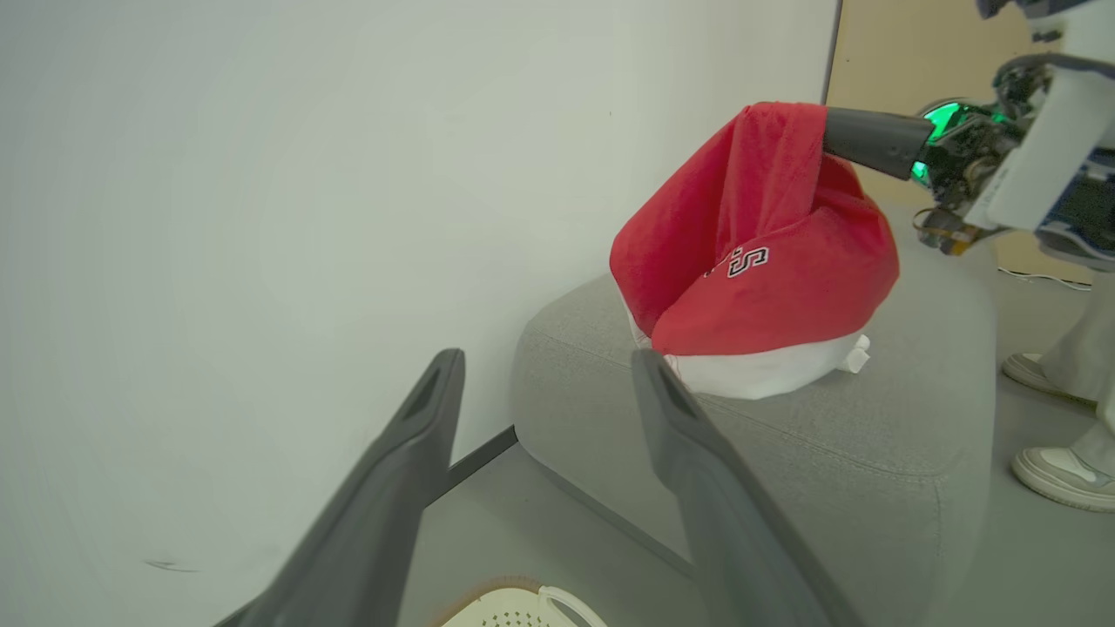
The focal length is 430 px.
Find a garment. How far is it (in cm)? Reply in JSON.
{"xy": [756, 255], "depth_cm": 23.1}
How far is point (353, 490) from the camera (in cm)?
6.6
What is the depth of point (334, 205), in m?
0.50
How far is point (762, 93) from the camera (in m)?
1.24
